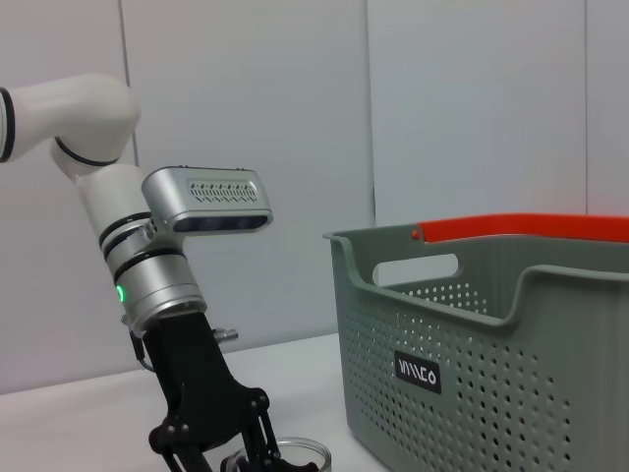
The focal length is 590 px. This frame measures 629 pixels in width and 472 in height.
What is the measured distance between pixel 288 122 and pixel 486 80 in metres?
0.314

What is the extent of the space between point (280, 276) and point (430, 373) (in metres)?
0.529

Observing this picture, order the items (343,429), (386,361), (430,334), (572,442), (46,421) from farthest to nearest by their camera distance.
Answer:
(46,421)
(343,429)
(386,361)
(430,334)
(572,442)

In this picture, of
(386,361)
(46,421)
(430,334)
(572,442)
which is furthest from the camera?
(46,421)

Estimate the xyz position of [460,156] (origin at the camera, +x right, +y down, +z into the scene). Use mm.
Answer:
(182, -106, 780)

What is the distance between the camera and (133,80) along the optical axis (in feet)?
2.757

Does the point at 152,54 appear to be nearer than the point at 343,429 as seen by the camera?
No

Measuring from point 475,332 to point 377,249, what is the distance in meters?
0.251

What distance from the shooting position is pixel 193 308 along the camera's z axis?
0.502 m

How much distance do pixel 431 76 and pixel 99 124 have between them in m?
0.460

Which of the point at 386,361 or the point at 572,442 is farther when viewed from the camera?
the point at 386,361

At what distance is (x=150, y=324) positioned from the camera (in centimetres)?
48.4

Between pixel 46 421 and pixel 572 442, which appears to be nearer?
pixel 572 442

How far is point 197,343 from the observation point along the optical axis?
483mm

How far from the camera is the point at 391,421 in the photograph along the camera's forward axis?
48.7 cm

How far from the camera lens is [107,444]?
2.029ft

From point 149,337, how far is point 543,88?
0.482 meters

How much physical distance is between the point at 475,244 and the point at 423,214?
0.200m

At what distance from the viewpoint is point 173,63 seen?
85.5cm

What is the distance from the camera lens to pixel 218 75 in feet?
2.878

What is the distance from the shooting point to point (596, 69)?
0.592 m

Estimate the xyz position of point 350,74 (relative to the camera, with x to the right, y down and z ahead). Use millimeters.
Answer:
(47, -258, 942)

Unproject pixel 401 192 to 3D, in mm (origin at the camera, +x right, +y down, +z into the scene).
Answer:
(122, -69, 903)
